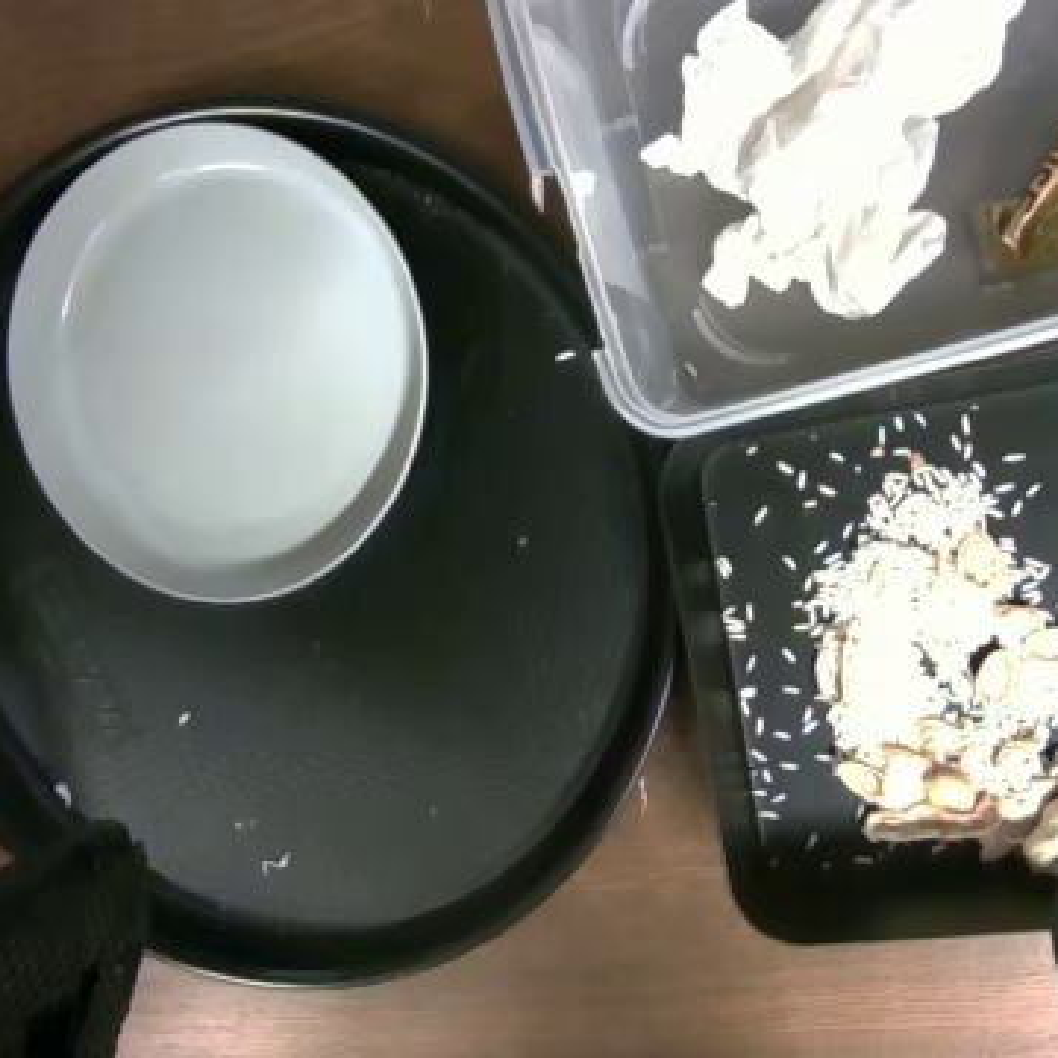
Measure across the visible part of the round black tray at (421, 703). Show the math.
Actual size ≈ 36.4 cm
Edge pixels: (93, 137), (444, 955)
Size in the image = √((444 − 93)² + (955 − 137)²) = 890 px
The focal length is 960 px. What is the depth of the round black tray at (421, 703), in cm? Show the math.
Distance = focal length × actual size / size in the image = 960 × 36.4 / 890 = 39.3 cm
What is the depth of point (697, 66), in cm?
31.0
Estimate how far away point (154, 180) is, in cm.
39.0
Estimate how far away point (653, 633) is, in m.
0.365
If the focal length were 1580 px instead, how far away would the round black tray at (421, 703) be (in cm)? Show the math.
Distance = focal length × actual size / size in the image = 1580 × 36.4 / 890 = 64.6 cm
